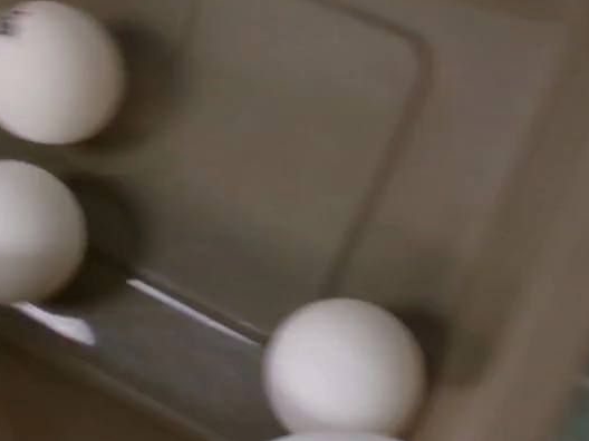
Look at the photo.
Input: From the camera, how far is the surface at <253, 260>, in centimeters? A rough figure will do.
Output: 30 cm
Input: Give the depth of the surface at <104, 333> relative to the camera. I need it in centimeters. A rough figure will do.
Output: 30 cm
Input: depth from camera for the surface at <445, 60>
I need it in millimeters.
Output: 298 mm
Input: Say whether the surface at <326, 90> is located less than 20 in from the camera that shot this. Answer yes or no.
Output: yes
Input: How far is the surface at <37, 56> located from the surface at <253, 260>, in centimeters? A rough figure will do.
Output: 8 cm
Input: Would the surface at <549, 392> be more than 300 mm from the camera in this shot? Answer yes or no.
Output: no
